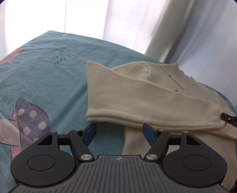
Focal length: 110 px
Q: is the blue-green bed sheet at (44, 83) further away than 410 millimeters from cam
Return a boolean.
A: false
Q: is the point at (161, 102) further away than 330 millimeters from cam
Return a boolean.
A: false
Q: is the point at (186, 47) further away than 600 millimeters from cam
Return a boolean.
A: false
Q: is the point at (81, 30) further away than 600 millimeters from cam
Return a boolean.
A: false
